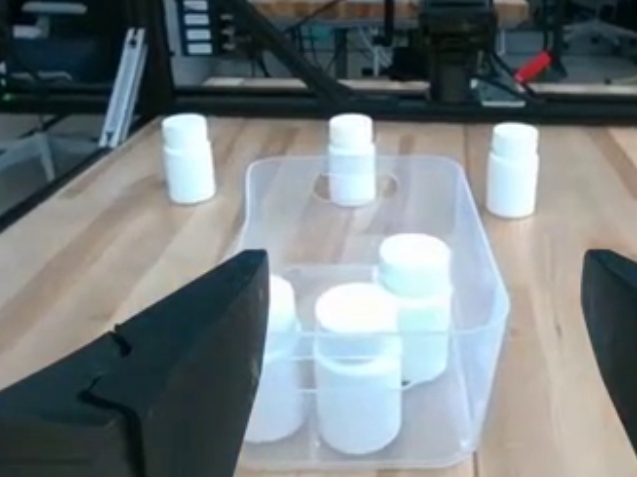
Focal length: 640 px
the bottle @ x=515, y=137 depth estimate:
50 centimeters.
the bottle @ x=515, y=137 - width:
4 centimeters.
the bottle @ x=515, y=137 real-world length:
8 centimeters.
